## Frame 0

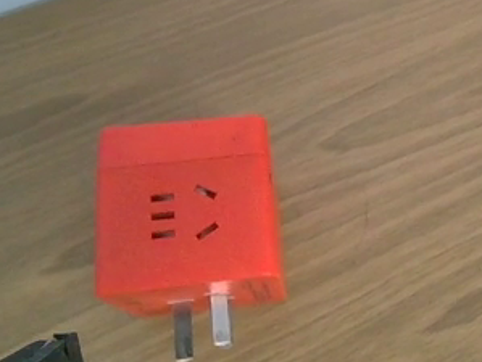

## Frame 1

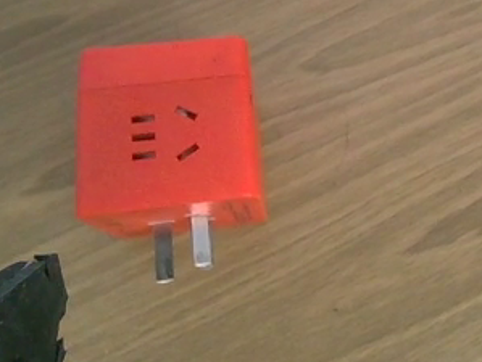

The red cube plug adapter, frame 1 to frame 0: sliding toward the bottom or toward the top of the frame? toward the bottom
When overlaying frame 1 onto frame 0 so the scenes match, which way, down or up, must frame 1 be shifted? down
